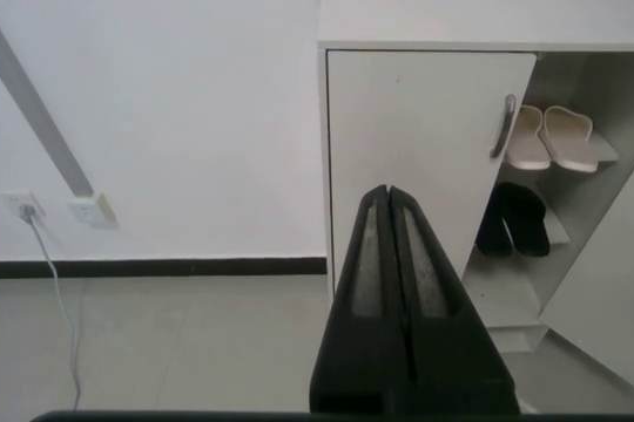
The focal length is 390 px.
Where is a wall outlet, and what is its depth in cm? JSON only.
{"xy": [90, 209], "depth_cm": 84.1}
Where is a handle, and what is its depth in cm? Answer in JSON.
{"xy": [511, 100], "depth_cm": 44.0}
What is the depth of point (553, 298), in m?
0.769
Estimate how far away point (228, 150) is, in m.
0.779
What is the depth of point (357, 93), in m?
0.426
